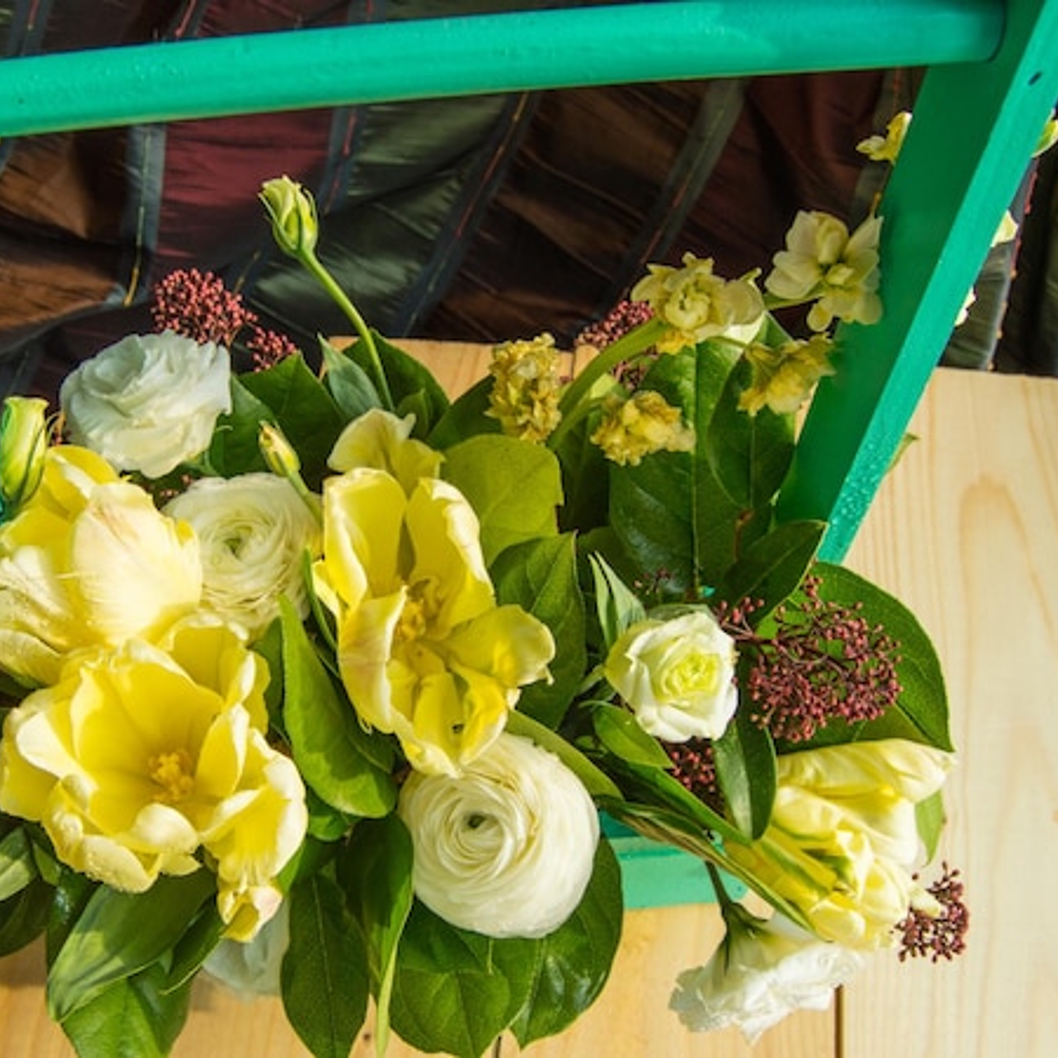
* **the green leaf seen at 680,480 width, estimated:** 47 mm.
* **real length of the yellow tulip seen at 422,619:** 93 mm.
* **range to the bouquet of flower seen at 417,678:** 656 mm.
